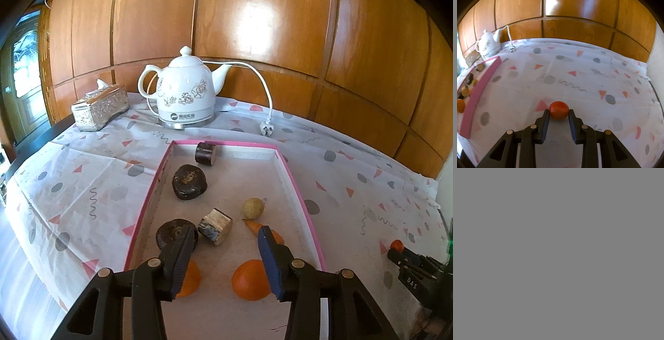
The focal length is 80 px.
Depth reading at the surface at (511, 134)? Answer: Roughly 0.060 m
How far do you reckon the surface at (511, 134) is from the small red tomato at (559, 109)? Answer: Roughly 0.071 m
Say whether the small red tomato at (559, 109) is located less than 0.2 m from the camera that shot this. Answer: Yep
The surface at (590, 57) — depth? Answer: Roughly 0.262 m
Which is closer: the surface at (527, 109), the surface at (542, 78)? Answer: The surface at (527, 109)
